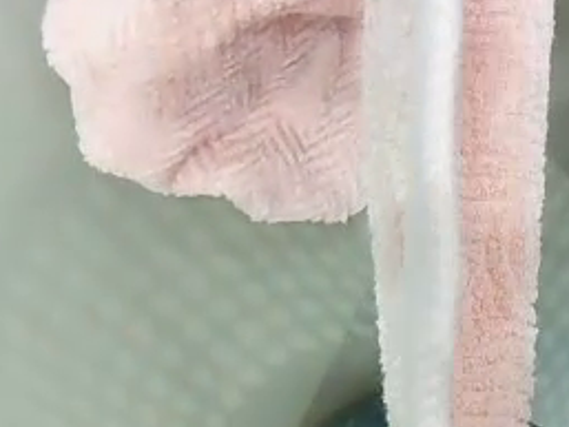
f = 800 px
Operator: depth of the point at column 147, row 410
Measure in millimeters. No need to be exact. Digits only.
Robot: 496
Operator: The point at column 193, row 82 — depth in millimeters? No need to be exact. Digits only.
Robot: 400
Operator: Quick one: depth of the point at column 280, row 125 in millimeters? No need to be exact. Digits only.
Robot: 470
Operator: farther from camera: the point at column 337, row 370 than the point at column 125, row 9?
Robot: yep
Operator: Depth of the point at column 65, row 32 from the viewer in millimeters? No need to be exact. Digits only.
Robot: 404
